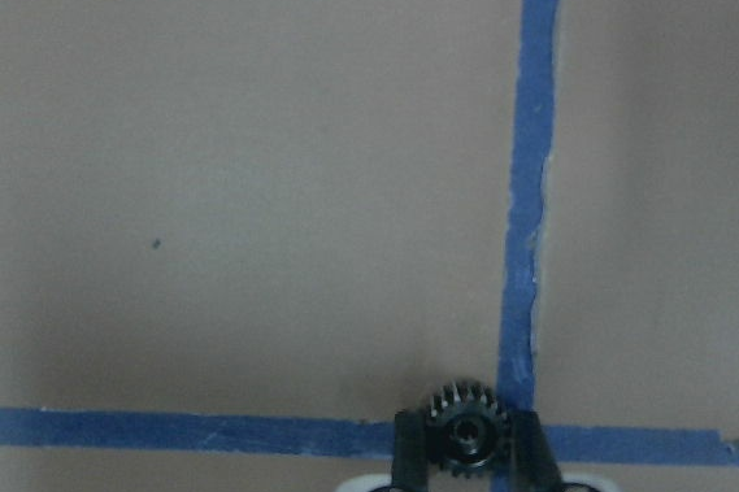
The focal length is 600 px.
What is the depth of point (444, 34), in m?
0.148
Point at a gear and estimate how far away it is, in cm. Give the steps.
Location: (465, 418)
Edge pixels: (464, 382), (471, 474)
Apparent size = sqrt((471 - 464)^2 + (474 - 382)^2) = 92 px
Physical size ≈ 2.2 cm
Distance from the camera = focal length * physical size / apparent size = 600 * 2.2 / 92 = 14.3 cm
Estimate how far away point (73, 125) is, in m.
0.148
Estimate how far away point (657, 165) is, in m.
0.153
